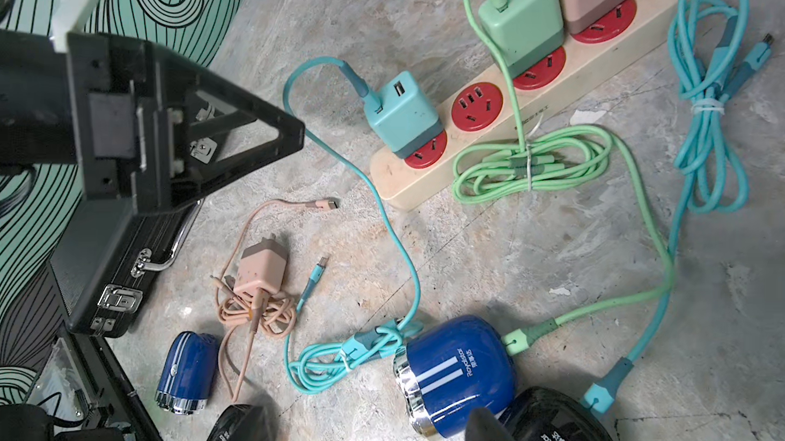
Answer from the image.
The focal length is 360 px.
With the origin at the power strip and x increasing to the right in the image, is the mint-green charger located at 520,12's x coordinate positive or negative?
positive
If you slide a card upward over the picture from the bottom, which of the blue shaver or the teal charger located at 400,113 disappears later?
the teal charger
Hooking the mint-green charger located at 520,12 and towing it leftward across the picture would take it which way, away from the centre or toward the centre?
toward the centre
Reading the photo as a north-up map, which of the teal charger located at 400,113 or the blue shaver would you reach first when walking in from its southern edge?
the blue shaver
On a round trip from its current spot to the blue shaver and back, does the gripper's return leg head left in the camera view?
yes
